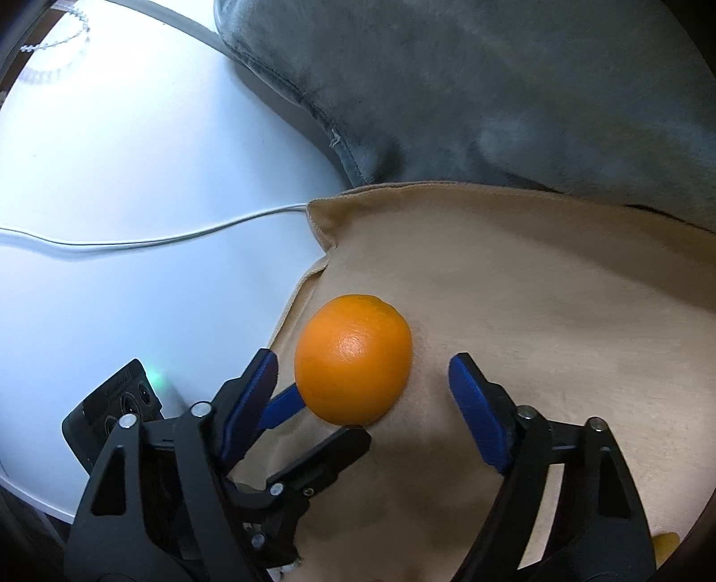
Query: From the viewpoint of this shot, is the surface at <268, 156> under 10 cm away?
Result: no
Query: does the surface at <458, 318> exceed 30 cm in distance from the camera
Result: no
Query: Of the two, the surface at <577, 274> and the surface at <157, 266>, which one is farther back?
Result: the surface at <157, 266>
